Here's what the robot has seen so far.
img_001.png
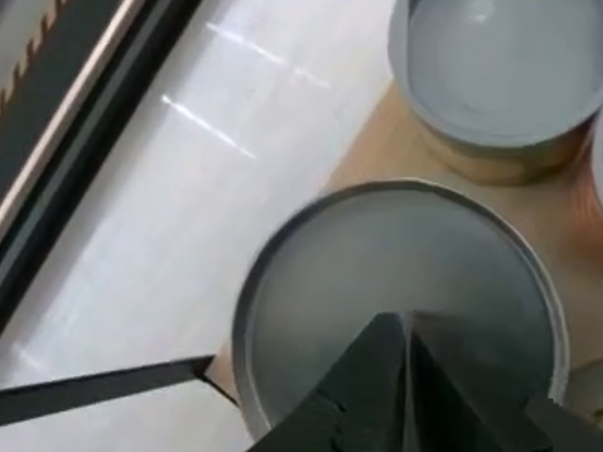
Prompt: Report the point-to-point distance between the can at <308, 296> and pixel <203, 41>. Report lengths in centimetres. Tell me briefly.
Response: approx 21.4 cm

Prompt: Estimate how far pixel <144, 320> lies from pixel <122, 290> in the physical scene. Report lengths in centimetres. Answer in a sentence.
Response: That's roughly 2.0 cm.

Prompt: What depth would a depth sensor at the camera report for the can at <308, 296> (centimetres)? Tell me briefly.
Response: Estimated at 12.7 cm.

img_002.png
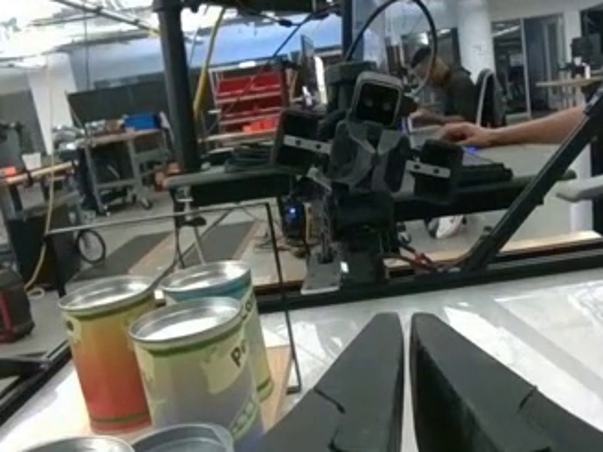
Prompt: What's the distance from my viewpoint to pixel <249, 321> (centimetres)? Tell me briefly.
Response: Roughly 42.4 cm.

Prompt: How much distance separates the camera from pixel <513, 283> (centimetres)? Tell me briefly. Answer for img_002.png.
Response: Somewhere near 72.6 cm.

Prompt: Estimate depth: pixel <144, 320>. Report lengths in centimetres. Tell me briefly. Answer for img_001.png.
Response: Roughly 29.8 cm from the viewpoint.

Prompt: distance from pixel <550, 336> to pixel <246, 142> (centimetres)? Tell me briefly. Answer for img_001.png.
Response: About 20.5 cm.

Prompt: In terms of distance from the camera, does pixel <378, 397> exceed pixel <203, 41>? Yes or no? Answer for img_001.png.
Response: No

